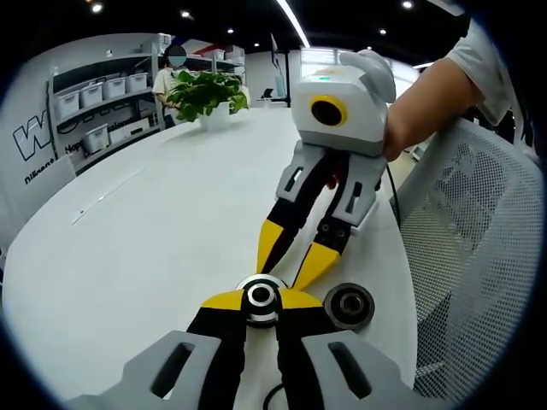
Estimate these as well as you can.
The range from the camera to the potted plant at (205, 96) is 61 cm.
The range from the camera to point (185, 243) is 19 cm.
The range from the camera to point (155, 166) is 42 cm.
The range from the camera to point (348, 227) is 12 cm.
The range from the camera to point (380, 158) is 12 cm.
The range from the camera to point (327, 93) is 10 cm.
